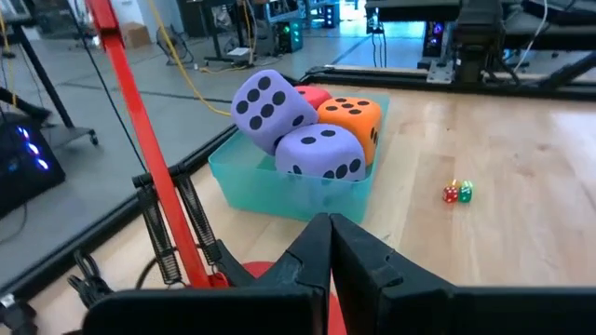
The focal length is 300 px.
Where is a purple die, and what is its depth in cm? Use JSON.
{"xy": [272, 111], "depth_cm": 34.6}
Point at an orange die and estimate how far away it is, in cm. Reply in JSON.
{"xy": [352, 113], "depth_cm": 39.8}
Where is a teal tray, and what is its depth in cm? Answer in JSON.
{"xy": [262, 190], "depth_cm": 34.9}
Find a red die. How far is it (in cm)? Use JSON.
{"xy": [315, 94], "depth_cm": 46.4}
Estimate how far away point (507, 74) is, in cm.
68.7
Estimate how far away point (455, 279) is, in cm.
27.5
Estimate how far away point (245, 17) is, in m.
4.308
